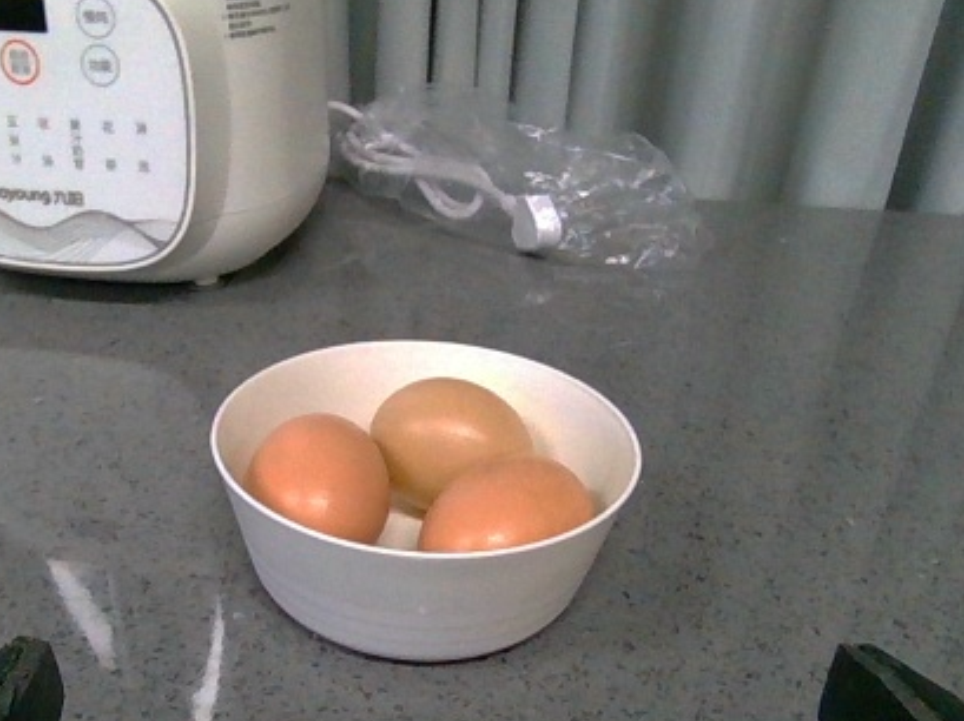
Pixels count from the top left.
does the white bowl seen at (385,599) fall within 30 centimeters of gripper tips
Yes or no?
yes
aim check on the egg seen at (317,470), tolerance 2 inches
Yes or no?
no
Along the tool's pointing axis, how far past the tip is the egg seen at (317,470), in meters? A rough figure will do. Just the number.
0.15
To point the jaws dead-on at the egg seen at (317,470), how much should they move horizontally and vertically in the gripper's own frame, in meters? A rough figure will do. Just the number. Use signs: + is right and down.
[-0.02, 0.06]
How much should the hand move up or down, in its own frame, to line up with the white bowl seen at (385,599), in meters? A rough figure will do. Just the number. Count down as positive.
0.07
